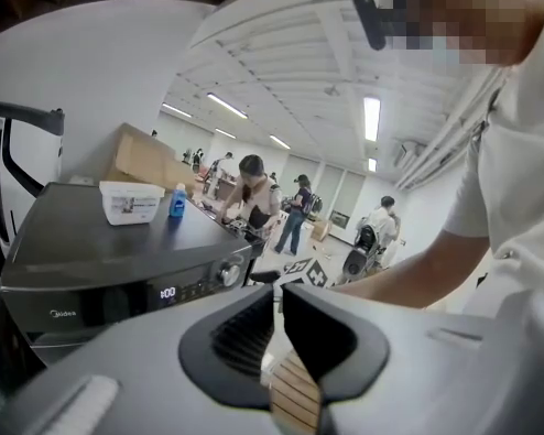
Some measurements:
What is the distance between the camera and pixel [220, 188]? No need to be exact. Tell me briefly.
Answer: The depth of pixel [220, 188] is 444 centimetres.
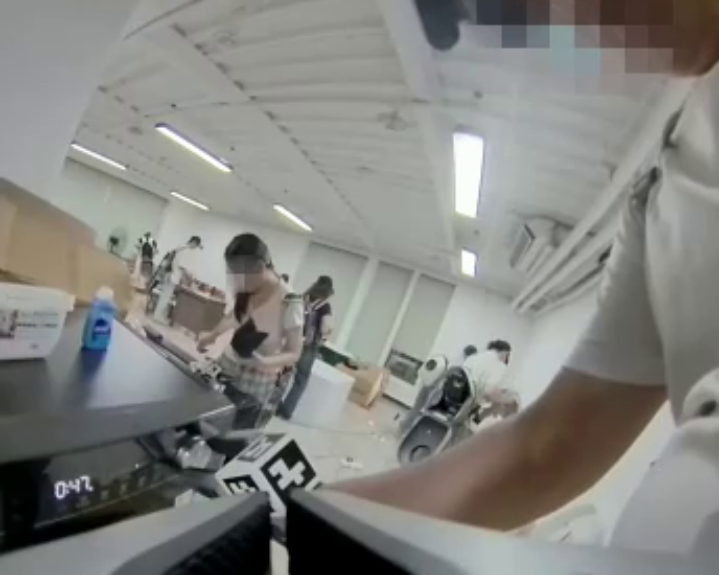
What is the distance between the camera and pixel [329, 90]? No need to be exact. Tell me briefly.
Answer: The depth of pixel [329, 90] is 241 centimetres.
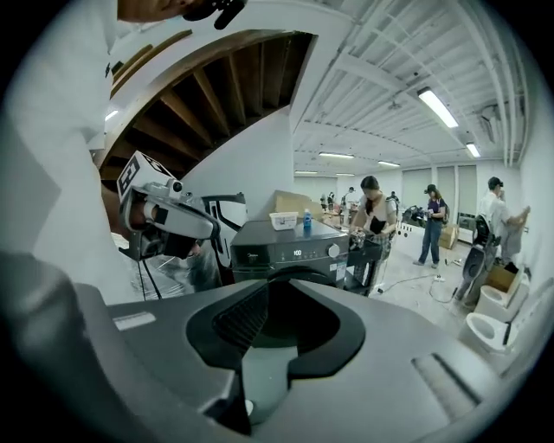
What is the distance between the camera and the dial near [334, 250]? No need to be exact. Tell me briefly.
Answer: The depth of the dial near [334, 250] is 59 centimetres.
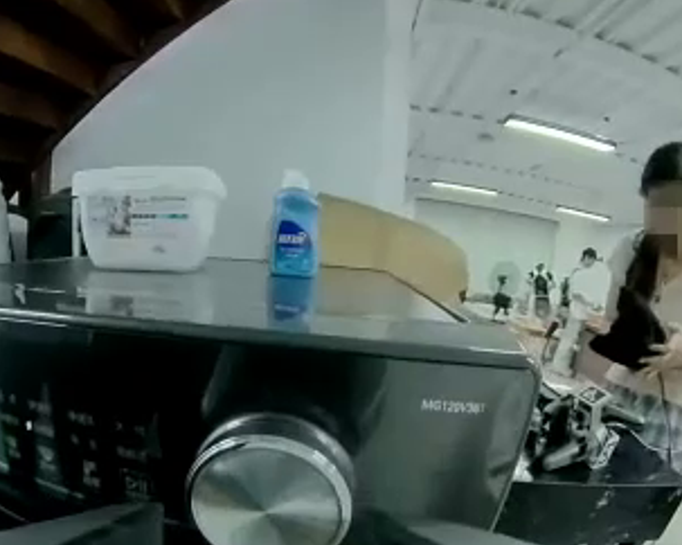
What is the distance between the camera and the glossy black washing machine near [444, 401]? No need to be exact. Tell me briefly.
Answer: The depth of the glossy black washing machine near [444, 401] is 12 centimetres.
